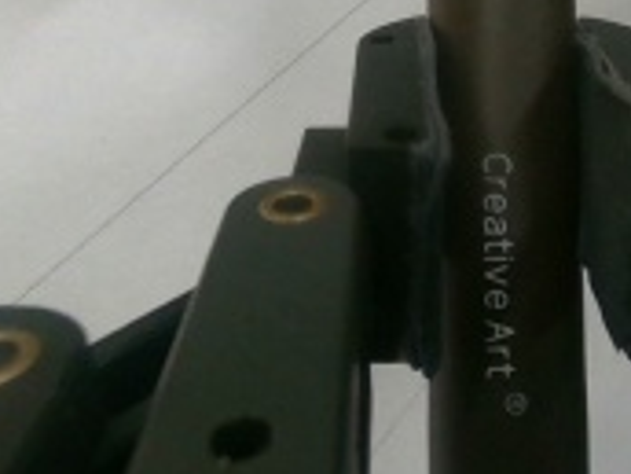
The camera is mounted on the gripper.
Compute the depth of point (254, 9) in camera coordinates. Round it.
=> 26 cm, roughly.
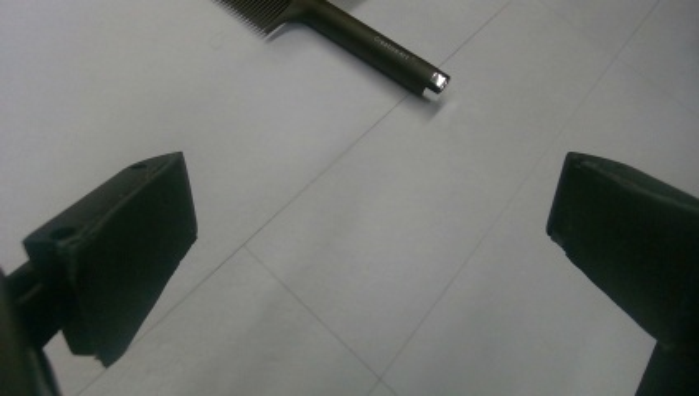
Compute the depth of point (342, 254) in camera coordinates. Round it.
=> 19 cm, roughly.
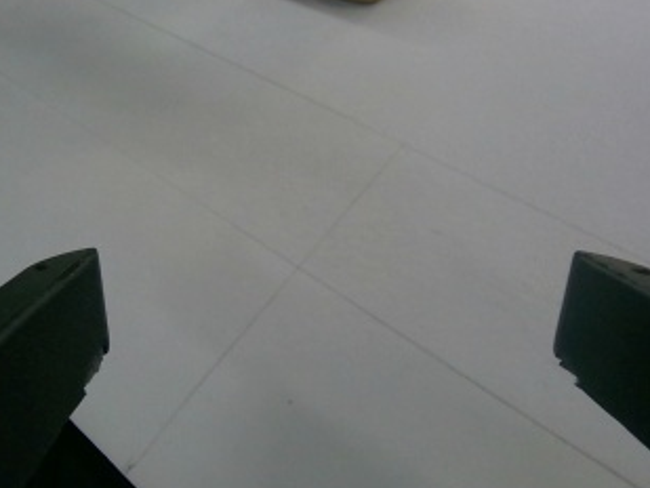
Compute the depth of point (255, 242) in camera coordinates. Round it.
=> 22 cm, roughly.
